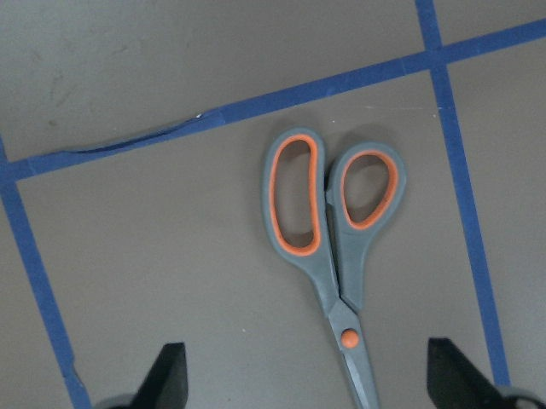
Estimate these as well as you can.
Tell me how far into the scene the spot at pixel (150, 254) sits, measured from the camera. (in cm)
Approx. 21.9cm.
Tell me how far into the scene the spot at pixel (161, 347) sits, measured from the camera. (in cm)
Approx. 22.5cm.
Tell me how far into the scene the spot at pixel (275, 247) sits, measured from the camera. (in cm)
Approx. 21.7cm.
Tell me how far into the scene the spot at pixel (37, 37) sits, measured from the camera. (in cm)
Approx. 20.3cm.
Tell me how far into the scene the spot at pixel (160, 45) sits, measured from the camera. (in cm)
Approx. 20.8cm.
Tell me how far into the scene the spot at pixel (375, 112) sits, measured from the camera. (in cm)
Approx. 22.0cm.
